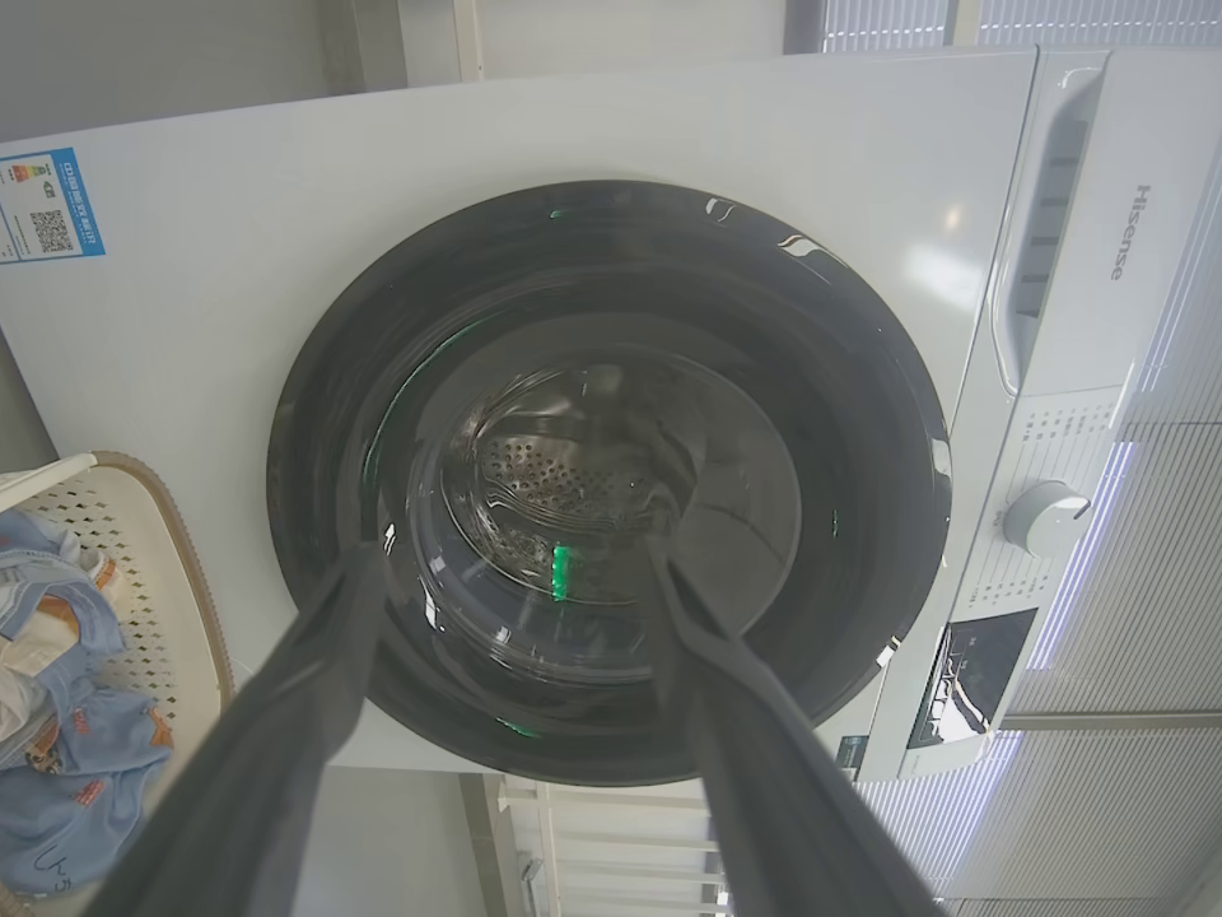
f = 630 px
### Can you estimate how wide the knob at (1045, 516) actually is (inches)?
Somewhere near 2.1in.

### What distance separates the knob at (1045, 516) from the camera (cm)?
41.2cm, roughly.

